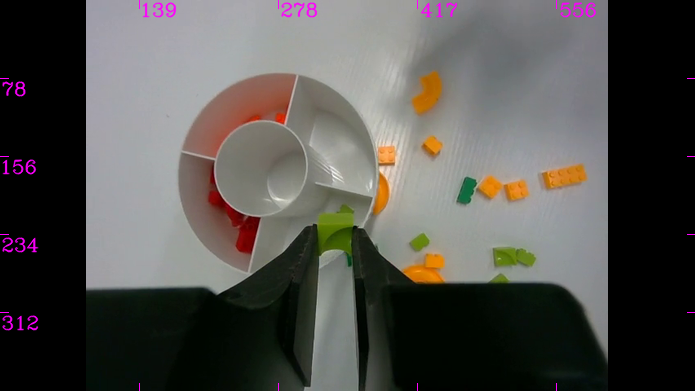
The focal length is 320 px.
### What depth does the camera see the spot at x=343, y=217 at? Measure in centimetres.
15.3

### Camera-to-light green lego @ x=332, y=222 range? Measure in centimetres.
14.8

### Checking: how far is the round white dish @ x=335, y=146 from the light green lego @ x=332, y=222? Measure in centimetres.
16.5

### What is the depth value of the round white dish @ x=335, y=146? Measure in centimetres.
30.2

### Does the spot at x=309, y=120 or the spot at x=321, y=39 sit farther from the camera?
spot at x=321, y=39

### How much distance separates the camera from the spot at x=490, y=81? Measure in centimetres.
30.6

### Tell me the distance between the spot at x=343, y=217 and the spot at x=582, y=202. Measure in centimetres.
25.7

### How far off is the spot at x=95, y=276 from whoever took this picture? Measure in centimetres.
33.5

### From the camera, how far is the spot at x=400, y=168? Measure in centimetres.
31.0

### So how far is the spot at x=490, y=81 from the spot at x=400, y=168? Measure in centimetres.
12.0

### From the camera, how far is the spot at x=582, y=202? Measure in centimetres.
29.1

